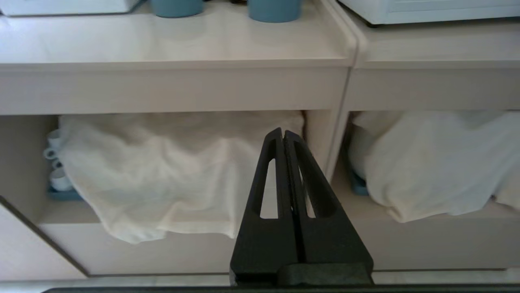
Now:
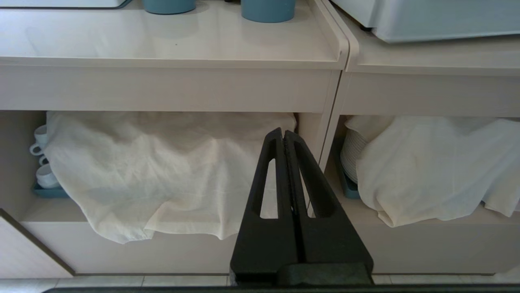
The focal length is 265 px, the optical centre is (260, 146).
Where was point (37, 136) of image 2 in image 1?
[50, 140]
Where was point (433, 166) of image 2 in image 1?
[442, 160]
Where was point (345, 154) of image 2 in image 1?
[353, 150]
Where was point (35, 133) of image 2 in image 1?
[49, 137]
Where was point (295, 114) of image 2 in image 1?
[302, 112]
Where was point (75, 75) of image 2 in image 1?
[90, 79]
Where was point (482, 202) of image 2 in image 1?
[493, 196]
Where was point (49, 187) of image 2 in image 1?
[63, 190]
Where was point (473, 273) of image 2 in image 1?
[484, 268]
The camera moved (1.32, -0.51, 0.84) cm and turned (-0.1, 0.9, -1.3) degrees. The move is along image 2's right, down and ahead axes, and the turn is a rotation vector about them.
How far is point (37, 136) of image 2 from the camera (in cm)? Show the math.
Match in image 1: (50, 140)
Lens distortion: small
With the camera's turn undone = (50, 140) rotated by (0.1, -0.9, 1.3) degrees = (43, 135)
Parallax in x = 43 - 37 = 6 px, too small to triangulate
Depth ≈ 77.1 cm
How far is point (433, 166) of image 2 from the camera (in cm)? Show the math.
Match in image 1: (442, 160)
Lens distortion: small
With the camera's turn undone = (442, 160) rotated by (0.1, -0.9, 1.3) degrees = (436, 163)
Parallax in x = 436 - 433 = 3 px, too small to triangulate
Depth ≈ 71.9 cm
